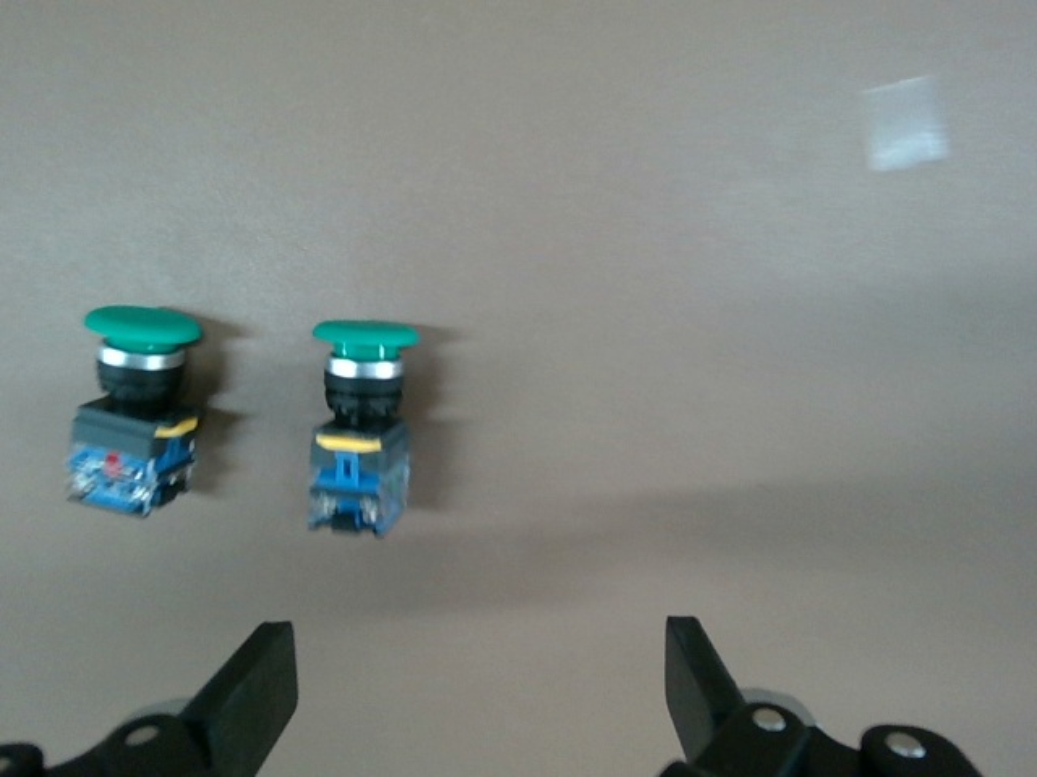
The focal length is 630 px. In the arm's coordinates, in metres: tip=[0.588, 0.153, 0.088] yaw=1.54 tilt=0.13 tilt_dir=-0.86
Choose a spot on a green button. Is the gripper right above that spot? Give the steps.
Green button: pixel (138, 331)
Where the gripper would land: (521, 503)
Offset right in the picture ≈ -0.140 m
Offset up in the picture ≈ 0.075 m
Picture right, in the arm's axes = (cos(yaw), sin(yaw)) = (cos(1.54), sin(1.54)) = (0.031, 1.000)
Picture up, in the arm's axes = (-sin(yaw), cos(yaw)) = (-1.000, 0.031)
Move = offset right × picture right + offset up × picture up = -0.140 × (0.031, 1.000) + 0.075 × (-1.000, 0.031) = (-0.079, -0.138) m
Goal = tip + move = (0.588, 0.153) + (-0.079, -0.138) = (0.509, 0.015) m
Distance to move = √((-0.079)² + (-0.138)²) = 0.159 m
Lined up (within 0.02 m)? 0.159 ≥ 0.02, so no
